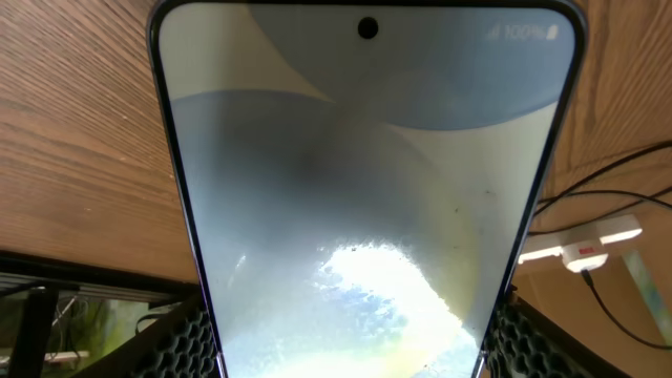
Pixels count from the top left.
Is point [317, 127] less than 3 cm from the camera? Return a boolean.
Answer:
False
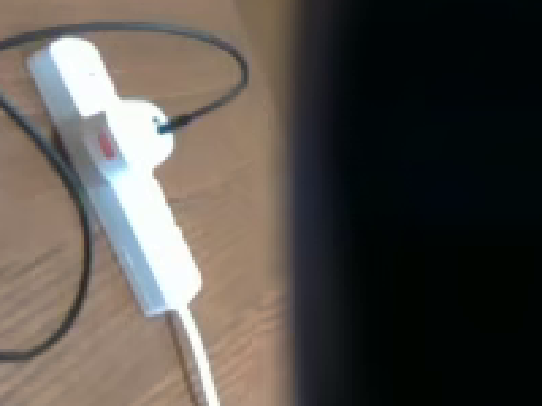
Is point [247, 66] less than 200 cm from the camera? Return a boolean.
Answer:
True
